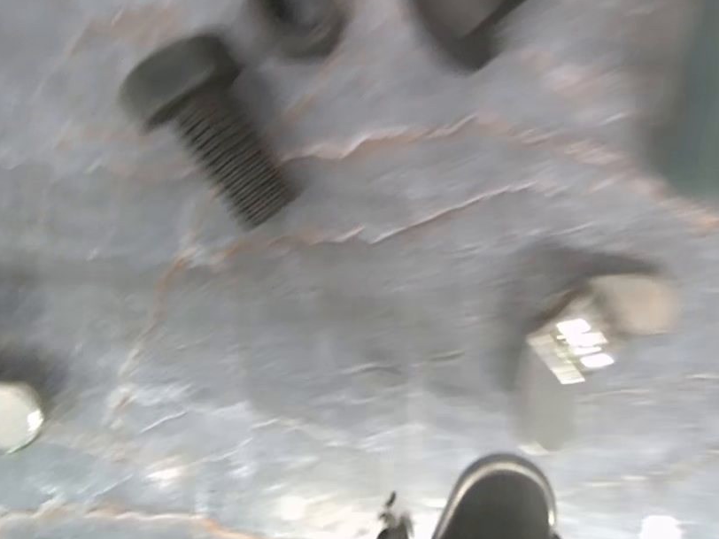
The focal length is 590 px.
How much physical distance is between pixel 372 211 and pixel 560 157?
52mm

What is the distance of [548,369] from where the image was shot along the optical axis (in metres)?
0.140

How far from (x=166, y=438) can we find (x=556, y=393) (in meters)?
0.098

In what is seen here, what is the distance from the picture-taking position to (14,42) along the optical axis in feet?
0.518

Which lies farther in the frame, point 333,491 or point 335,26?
point 333,491

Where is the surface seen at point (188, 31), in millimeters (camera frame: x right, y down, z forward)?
(-41, -56, 155)

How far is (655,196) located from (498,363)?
0.198 feet

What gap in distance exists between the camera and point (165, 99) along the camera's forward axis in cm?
13.3

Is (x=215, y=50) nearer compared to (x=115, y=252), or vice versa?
(x=215, y=50)

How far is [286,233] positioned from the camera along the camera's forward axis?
15.7cm

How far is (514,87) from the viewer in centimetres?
14.9

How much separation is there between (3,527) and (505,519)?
0.438ft

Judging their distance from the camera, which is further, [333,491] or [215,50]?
[333,491]

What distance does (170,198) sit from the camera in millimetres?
158

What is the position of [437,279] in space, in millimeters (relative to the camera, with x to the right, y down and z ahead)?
(22, 2, 155)

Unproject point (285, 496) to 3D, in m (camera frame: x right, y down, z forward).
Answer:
(-0.017, 0.054, 0.163)

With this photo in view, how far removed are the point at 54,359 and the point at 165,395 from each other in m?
0.027

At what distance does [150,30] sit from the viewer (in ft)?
0.509

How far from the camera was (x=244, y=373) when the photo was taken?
0.161 m

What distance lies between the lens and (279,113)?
0.507ft

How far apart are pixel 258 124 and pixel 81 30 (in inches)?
1.84
